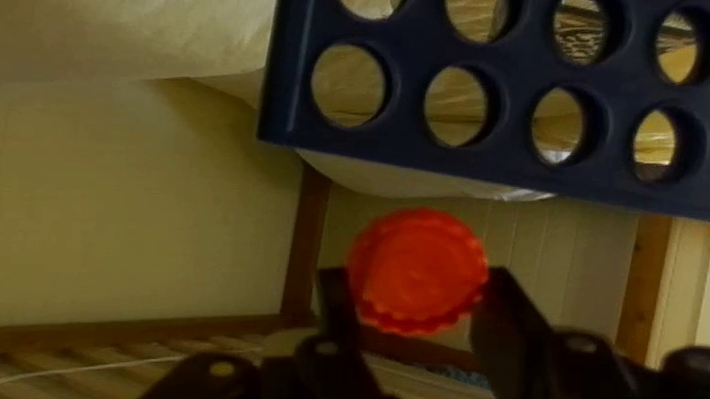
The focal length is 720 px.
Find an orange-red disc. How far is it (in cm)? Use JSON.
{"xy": [417, 266], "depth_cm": 15.8}
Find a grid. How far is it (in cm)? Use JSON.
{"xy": [523, 65], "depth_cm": 21.7}
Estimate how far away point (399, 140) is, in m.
0.214
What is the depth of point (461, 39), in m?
0.212
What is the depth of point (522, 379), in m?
0.136
